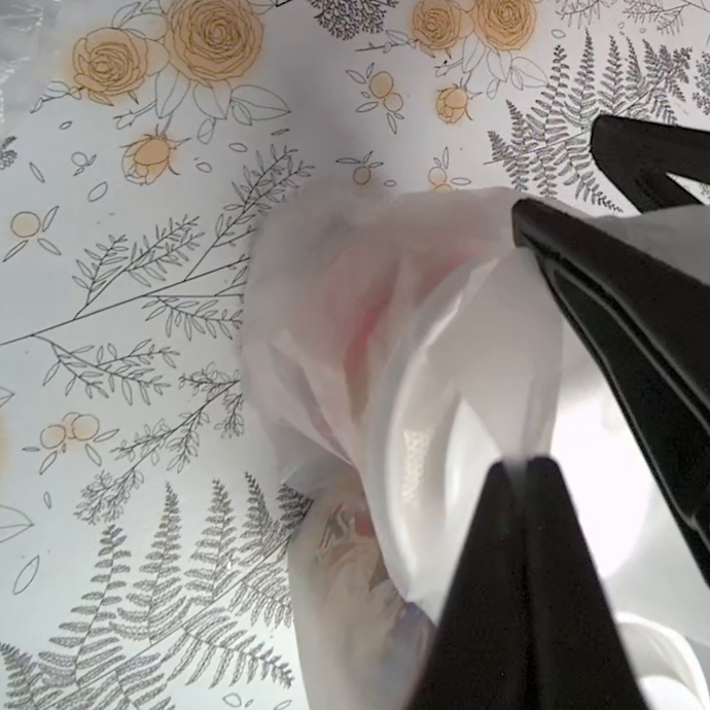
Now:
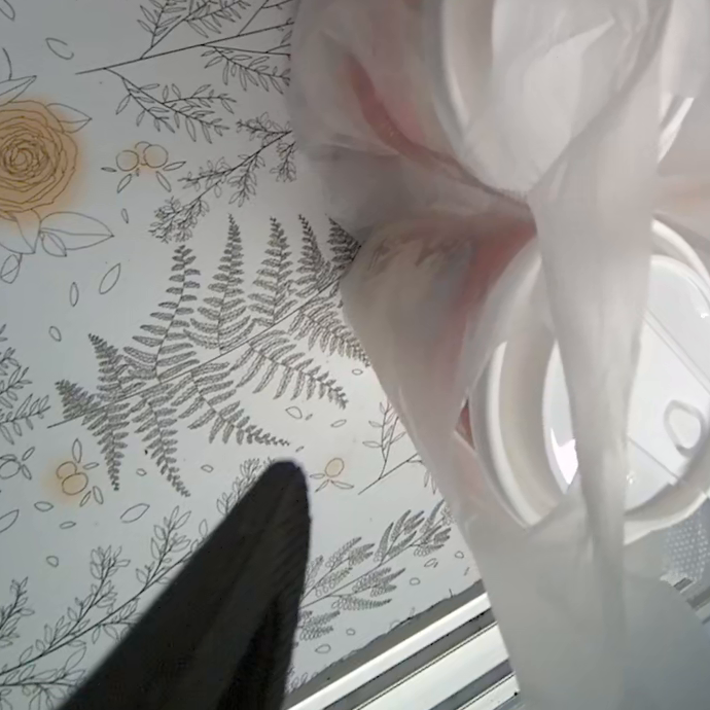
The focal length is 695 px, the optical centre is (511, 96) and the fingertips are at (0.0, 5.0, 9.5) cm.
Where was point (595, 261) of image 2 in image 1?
out of view
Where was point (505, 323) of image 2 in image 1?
out of view
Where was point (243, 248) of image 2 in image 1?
[181, 519]
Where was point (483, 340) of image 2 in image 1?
out of view
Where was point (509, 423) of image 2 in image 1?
out of view
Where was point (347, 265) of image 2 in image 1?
[297, 525]
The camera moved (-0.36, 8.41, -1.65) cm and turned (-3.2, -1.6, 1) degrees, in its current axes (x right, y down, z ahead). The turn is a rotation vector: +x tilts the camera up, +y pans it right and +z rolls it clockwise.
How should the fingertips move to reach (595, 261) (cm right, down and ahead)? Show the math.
In image 1: out of view, so can't triangulate
Depth by eye ≈ 13.5 cm
Right of the camera ≈ 1.6 cm
Down from the camera ≈ 3.0 cm
From the fingertips = (right, down, depth) - fingertips = (1.6, 3.0, 13.5) - (0.0, 5.0, 9.5) = (1.6, -2.0, 4.0) cm
Between the fingers? no
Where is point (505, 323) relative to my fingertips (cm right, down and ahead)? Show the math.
In image 1: out of view, so can't triangulate
Depth by eye ≈ 18.4 cm
Right of the camera ≈ -0.2 cm
Down from the camera ≈ 5.6 cm
From the fingertips = (right, down, depth) - fingertips = (-0.2, 5.6, 18.4) - (0.0, 5.0, 9.5) = (-0.2, 0.6, 8.9) cm
Between the fingers? no
